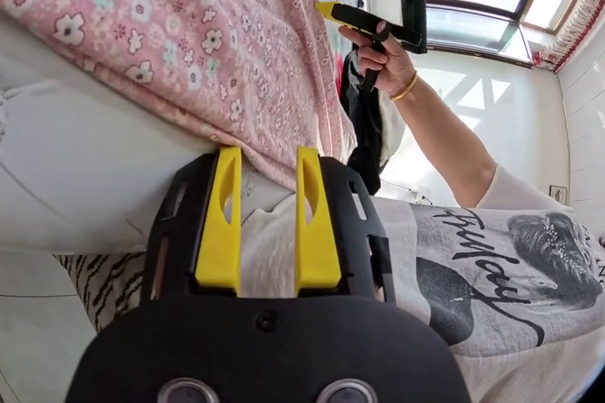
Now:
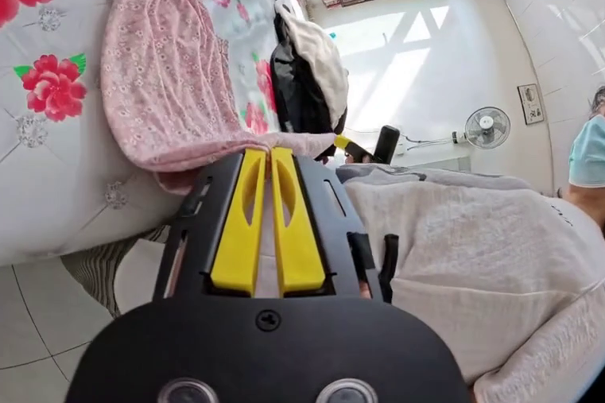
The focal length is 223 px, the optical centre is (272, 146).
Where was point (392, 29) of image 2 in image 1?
[450, 88]
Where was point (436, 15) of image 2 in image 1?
[496, 88]
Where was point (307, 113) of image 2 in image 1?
[360, 139]
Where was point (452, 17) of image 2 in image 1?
[510, 95]
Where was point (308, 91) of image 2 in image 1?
[368, 115]
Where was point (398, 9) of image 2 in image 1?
[462, 70]
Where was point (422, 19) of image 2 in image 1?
[481, 87]
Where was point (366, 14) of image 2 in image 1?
[428, 64]
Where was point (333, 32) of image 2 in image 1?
hidden
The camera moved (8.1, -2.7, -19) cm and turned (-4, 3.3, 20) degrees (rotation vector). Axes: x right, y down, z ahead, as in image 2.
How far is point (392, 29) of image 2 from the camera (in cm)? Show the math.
Same point in image 1: (450, 88)
Lens distortion: too large to triangulate
Depth ≈ 213.4 cm
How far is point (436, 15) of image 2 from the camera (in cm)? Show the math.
Same point in image 1: (496, 88)
Lens distortion: too large to triangulate
Depth ≈ 191.0 cm
